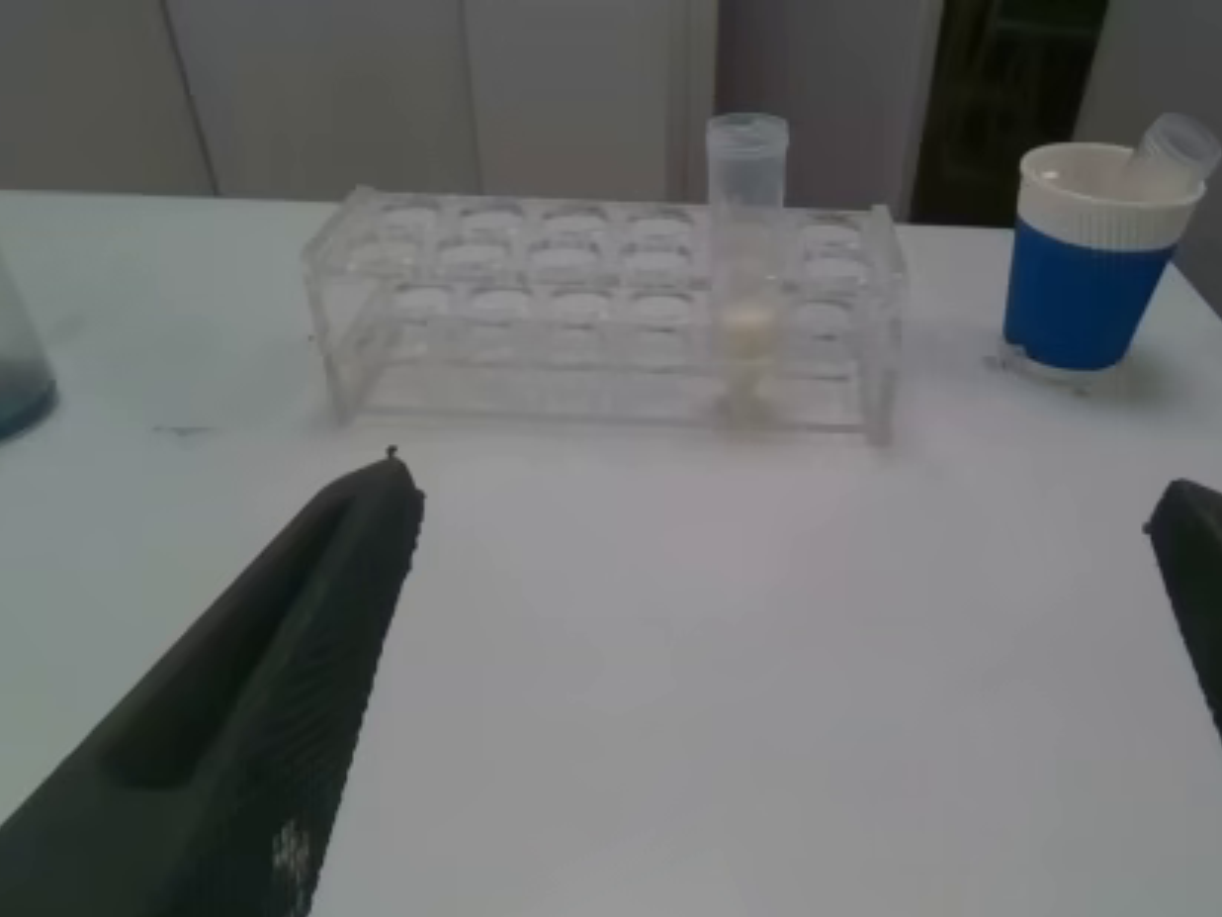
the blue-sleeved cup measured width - 2.5 inches
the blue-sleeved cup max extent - 4.1 inches
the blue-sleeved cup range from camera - 15.7 inches
